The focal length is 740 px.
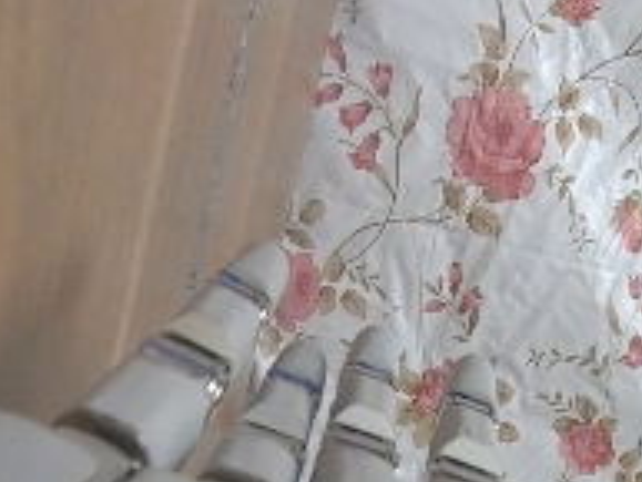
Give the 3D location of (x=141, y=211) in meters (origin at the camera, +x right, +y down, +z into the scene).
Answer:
(-0.054, -0.007, 0.247)

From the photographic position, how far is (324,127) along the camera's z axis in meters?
0.588

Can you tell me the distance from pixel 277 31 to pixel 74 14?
221 mm

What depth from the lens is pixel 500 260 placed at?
0.584 metres

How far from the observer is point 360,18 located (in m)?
0.580

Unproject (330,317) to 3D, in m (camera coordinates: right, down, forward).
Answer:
(0.012, 0.059, 0.602)

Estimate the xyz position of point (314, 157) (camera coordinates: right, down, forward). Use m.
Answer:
(0.000, -0.056, 0.590)

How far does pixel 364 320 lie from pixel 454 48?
0.207 metres

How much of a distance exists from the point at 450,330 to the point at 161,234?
1.194 feet

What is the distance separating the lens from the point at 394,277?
59.4cm

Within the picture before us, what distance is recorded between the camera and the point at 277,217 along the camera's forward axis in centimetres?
54.0

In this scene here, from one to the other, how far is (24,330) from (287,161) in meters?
0.346

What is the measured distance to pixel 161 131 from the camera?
0.250 metres

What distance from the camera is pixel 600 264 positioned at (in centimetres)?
57.8

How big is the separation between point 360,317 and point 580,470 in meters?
0.224

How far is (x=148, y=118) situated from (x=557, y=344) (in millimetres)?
441

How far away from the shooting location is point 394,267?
59.4 centimetres

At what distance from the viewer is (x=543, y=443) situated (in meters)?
0.592
